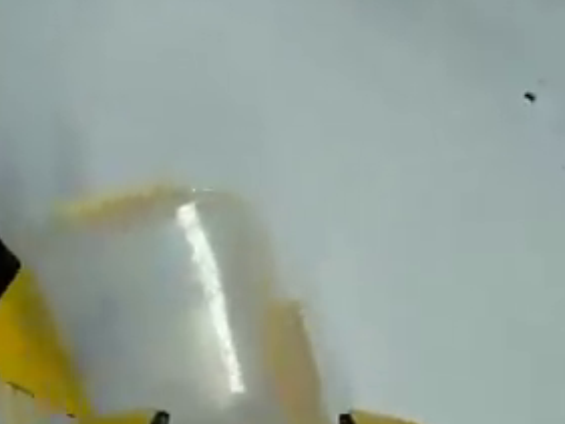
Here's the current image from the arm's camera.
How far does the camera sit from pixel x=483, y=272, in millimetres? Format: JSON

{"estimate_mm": 240}

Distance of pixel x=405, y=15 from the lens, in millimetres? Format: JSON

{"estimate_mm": 352}

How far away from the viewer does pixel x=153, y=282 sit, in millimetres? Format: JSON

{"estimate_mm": 227}

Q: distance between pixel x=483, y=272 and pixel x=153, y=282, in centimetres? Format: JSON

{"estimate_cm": 19.6}

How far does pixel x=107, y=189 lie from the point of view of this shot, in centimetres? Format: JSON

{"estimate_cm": 25.2}

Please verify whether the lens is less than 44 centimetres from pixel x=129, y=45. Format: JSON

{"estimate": true}

